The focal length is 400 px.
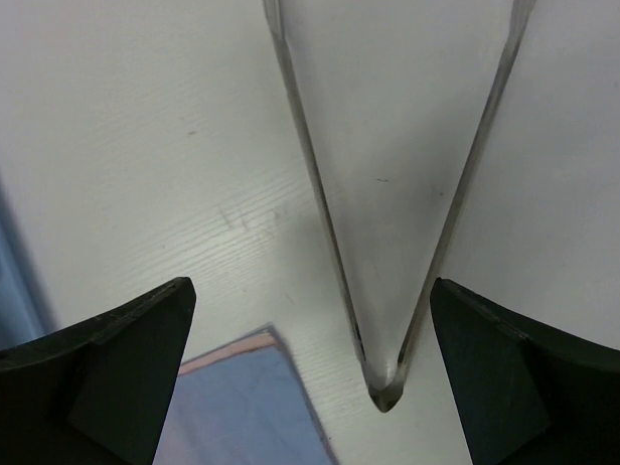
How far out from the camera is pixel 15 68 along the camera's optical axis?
9.83 inches

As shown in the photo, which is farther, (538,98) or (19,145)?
(19,145)

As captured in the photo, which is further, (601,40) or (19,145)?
(19,145)

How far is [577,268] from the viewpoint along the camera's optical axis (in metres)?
0.23

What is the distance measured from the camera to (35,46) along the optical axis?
24.7cm

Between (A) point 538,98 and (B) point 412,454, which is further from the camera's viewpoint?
(B) point 412,454

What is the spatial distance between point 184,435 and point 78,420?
0.685ft

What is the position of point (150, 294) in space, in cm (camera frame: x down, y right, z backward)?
(1.9, -5.0, -12.4)

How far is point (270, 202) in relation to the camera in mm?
243

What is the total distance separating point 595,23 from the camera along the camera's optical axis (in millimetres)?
218

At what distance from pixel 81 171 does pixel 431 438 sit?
27.9 cm

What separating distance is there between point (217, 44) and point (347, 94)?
8.4 cm

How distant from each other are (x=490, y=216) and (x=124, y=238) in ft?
0.74

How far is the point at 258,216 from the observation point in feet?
0.80

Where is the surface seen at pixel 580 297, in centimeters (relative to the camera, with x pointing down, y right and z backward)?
(3.8, 15.9, -23.1)

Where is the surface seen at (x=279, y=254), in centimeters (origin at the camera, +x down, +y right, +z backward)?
(1.3, -1.9, -24.5)

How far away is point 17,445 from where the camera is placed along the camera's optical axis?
0.214 ft

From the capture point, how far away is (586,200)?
0.743 feet

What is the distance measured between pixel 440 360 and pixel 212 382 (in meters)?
0.14

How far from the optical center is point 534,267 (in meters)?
0.23

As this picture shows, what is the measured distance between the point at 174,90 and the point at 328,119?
0.10 m
